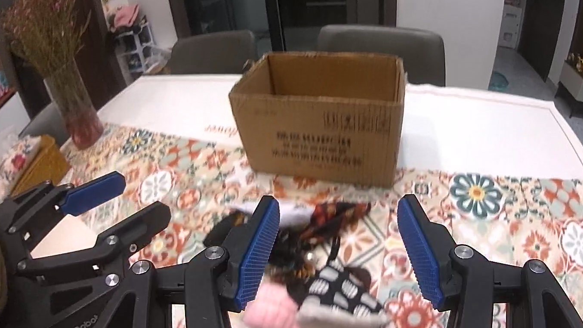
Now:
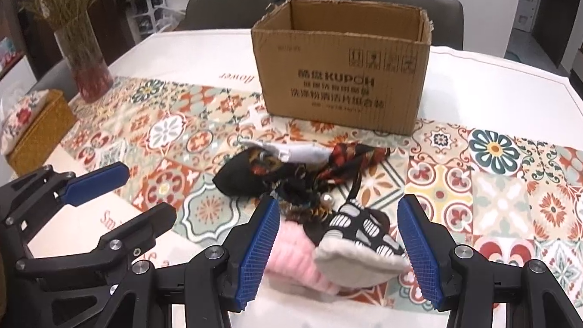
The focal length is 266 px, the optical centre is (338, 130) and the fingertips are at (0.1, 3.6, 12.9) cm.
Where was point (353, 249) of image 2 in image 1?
[330, 314]
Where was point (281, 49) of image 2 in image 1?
[258, 113]
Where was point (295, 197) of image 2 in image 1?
[279, 260]
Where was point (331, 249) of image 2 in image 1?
[309, 314]
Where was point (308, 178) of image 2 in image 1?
[291, 239]
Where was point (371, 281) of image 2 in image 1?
out of view
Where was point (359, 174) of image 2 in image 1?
[337, 237]
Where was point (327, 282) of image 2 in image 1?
out of view
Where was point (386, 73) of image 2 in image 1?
[361, 134]
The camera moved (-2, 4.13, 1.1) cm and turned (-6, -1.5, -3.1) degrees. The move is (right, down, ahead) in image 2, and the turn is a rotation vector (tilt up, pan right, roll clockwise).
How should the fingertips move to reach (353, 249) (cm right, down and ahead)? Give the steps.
Match in image 1: (330, 314)
Lens distortion: too large to triangulate
Estimated depth ≈ 18.0 cm
Right of the camera ≈ 1.1 cm
Down from the camera ≈ 8.6 cm
From the fingertips = (right, down, depth) − fingertips = (1.1, 8.6, 18.0) − (0.1, 3.6, 12.9) = (1.0, 5.0, 5.1) cm
Between the fingers? no
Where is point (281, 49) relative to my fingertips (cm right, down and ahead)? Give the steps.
Match in image 1: (258, 113)
Lens distortion: too large to triangulate
Estimated depth ≈ 32.4 cm
Right of the camera ≈ -7.3 cm
Down from the camera ≈ -10.5 cm
From the fingertips = (right, down, depth) − fingertips = (-7.3, -10.5, 32.4) − (0.1, 3.6, 12.9) = (-7.4, -14.1, 19.5) cm
Between the fingers? no
